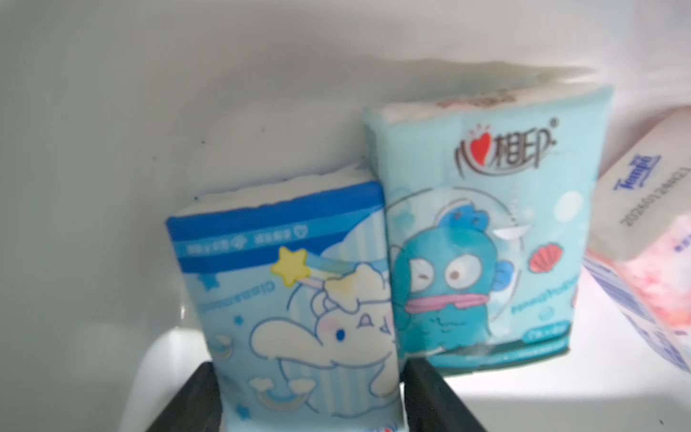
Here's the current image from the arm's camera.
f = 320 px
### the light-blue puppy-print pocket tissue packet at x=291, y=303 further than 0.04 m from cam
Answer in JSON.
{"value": true}

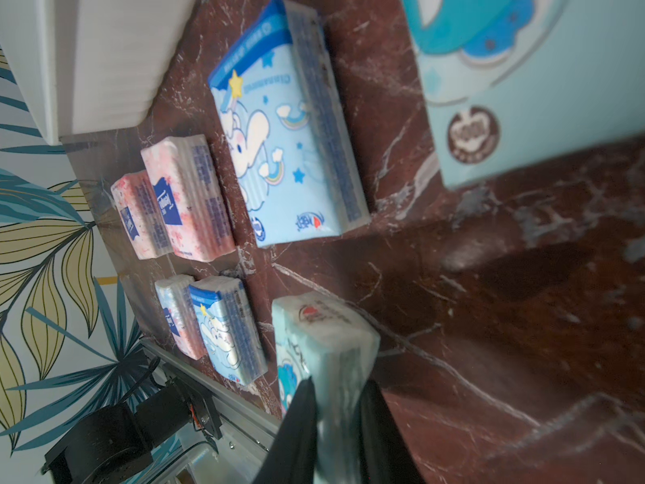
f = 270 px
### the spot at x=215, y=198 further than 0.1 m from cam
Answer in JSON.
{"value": true}

